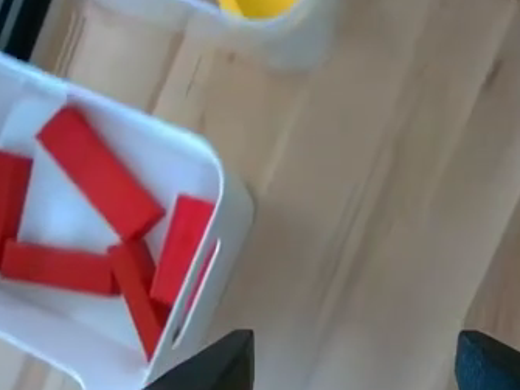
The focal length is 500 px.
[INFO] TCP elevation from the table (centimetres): 19
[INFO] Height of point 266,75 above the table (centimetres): 0
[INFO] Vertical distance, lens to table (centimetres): 29
